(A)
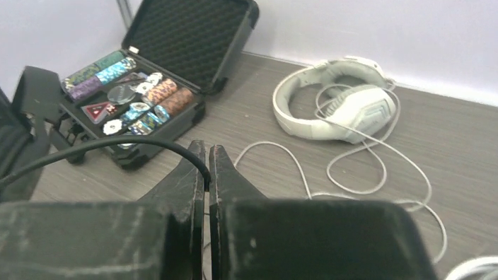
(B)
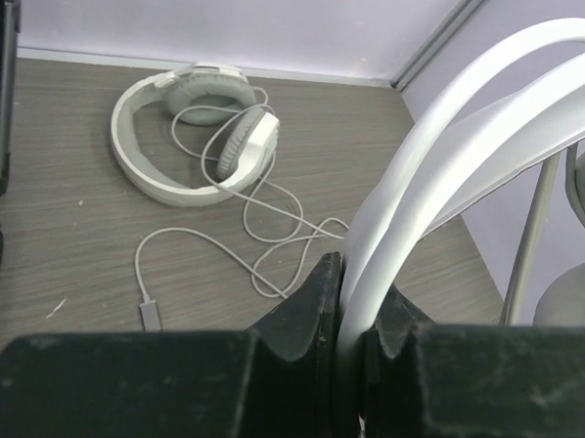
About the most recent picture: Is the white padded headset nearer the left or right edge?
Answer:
left
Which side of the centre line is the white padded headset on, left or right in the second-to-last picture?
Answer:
right
